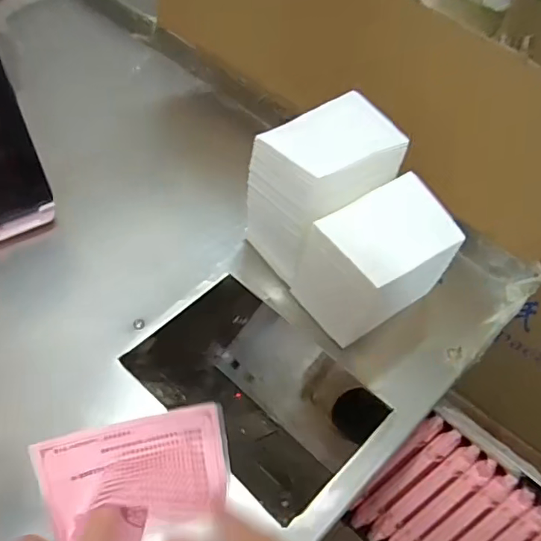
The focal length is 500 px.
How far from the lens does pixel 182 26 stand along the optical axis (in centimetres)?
56.8

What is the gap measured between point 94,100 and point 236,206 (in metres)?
0.211

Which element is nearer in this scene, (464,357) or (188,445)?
(188,445)

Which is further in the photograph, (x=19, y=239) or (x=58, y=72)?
(x=58, y=72)

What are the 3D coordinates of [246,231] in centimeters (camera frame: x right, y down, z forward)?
(-2.3, -3.4, 45.6)

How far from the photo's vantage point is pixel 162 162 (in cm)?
51.1

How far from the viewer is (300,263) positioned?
1.320 feet

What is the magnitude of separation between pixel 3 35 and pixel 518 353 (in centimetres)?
72.3

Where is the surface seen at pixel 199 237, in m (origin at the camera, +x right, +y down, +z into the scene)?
(-0.066, -0.029, 0.461)

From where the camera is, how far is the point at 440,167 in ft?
1.525

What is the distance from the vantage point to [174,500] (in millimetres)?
280

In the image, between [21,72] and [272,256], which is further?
[21,72]

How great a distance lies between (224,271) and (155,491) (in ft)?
0.683

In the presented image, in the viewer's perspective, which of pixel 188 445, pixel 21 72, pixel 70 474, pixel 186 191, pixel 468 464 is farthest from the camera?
pixel 21 72

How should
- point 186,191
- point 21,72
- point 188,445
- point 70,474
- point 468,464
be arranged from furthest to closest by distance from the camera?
1. point 21,72
2. point 186,191
3. point 468,464
4. point 188,445
5. point 70,474

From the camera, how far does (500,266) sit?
468mm

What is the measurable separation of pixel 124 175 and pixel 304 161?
21.2cm

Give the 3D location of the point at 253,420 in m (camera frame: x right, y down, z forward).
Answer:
(-0.018, 0.150, 0.485)

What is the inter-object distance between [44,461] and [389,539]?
290 millimetres

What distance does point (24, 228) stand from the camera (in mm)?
427

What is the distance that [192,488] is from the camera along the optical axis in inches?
11.30

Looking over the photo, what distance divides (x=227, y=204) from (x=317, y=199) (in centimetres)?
14.4

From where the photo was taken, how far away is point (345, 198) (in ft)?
1.242
